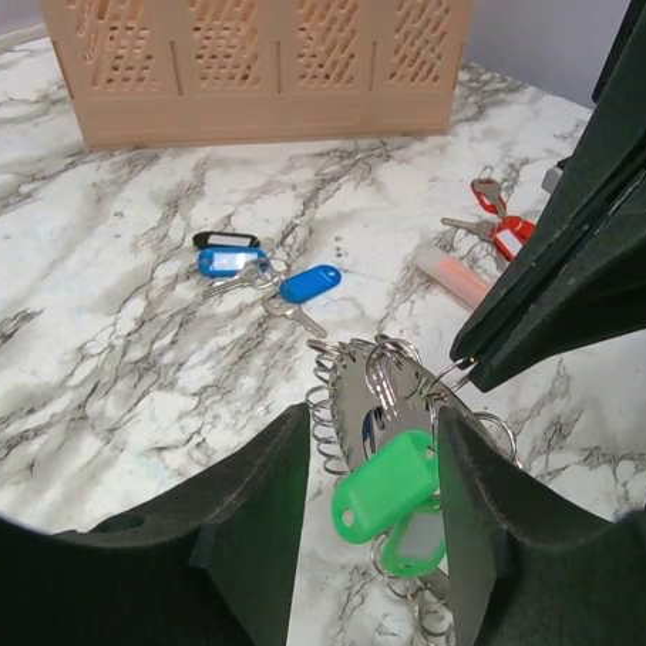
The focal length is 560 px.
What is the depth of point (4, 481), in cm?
28.2
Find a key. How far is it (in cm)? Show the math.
Position in the image: (282, 309)
Edges: (262, 299), (324, 329)
Size in the image = √((324 - 262)² + (329 - 299)²) = 69 px
True size ≈ 4.9 cm
Distance from the camera = focal length × true size / size in the image = 560 × 4.9 / 69 = 39.8 cm
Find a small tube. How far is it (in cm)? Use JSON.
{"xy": [471, 288], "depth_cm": 39.9}
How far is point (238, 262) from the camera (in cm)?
39.6
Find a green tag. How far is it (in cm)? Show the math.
Position in the image: (399, 477)
Edges: (367, 463), (408, 514)
Size in the image = √((408 - 367)² + (514 - 463)²) = 65 px
True size ≈ 2.1 cm
Distance from the camera = focal length × true size / size in the image = 560 × 2.1 / 65 = 18.1 cm
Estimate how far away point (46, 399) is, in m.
0.32
